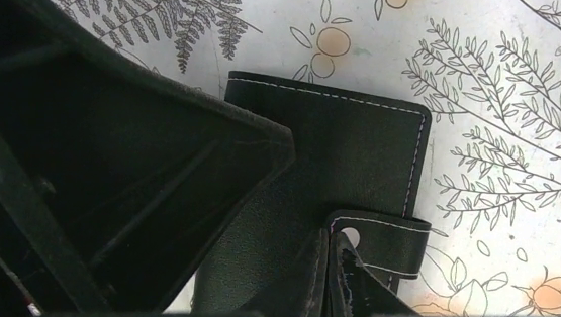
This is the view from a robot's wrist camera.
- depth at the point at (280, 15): 173 mm
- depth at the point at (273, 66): 174 mm
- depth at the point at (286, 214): 160 mm
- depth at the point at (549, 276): 159 mm
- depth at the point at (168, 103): 106 mm
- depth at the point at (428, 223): 150 mm
